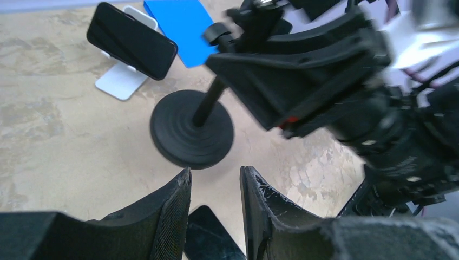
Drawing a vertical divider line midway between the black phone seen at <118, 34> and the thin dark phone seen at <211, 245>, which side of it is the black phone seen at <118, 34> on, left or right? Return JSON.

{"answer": "left"}

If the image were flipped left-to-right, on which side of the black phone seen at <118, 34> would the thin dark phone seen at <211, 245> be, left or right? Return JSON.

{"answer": "left"}

